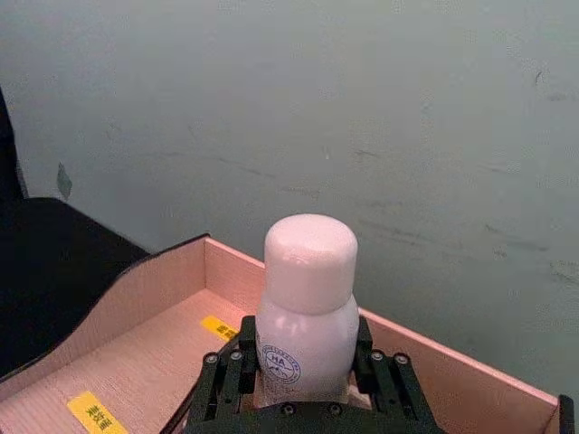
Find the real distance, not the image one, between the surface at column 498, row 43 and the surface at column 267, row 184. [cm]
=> 23.1 cm
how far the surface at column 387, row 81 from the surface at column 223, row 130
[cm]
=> 19.0 cm
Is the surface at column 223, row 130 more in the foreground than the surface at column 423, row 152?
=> No
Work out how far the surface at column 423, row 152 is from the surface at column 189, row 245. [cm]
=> 20.6 cm
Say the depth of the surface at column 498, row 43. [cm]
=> 22.1 cm
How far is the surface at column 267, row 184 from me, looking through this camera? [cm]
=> 37.6 cm
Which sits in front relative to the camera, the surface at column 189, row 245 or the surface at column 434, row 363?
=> The surface at column 434, row 363
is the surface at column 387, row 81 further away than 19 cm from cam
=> Yes
